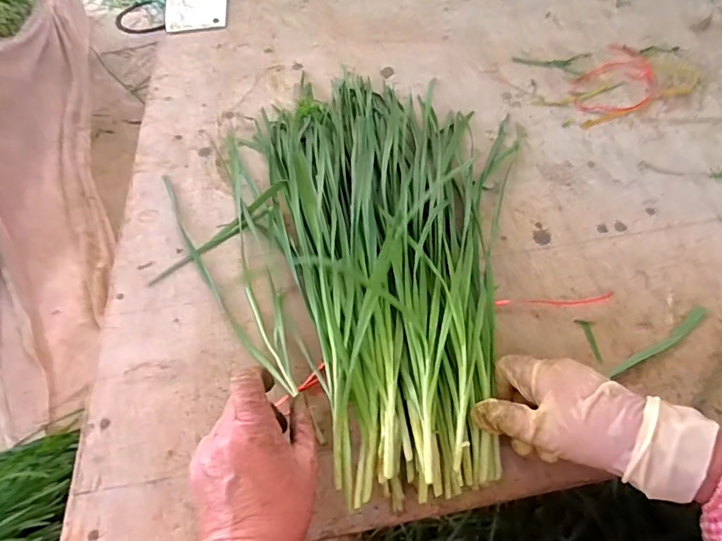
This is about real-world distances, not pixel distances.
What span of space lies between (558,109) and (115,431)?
0.568 meters

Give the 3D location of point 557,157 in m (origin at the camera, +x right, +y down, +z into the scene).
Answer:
(0.224, -0.129, 0.503)

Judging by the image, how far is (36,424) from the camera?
0.798 meters

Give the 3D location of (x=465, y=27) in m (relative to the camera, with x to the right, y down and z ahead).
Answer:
(0.152, -0.354, 0.653)

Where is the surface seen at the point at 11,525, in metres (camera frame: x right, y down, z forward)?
(-0.356, 0.262, 0.504)

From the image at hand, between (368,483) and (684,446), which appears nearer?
(684,446)

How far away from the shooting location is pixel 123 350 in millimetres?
419

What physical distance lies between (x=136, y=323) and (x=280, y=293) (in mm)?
129

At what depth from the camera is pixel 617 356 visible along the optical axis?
0.374m

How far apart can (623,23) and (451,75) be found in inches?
10.85

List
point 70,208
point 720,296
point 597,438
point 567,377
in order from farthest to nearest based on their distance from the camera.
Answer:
point 70,208, point 720,296, point 567,377, point 597,438

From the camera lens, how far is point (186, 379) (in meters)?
0.399

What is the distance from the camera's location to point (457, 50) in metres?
0.624

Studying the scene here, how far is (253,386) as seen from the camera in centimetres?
30.5

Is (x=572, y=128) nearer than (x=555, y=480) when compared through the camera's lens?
No

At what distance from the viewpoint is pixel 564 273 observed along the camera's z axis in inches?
16.51

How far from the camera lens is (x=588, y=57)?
59.1cm

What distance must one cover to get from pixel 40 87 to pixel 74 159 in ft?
0.693

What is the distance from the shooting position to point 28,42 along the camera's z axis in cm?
112.8

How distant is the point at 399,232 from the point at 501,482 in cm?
21.7

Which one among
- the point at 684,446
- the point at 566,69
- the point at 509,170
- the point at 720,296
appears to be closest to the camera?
the point at 684,446

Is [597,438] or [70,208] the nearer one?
[597,438]

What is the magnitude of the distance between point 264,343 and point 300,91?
1.162 feet
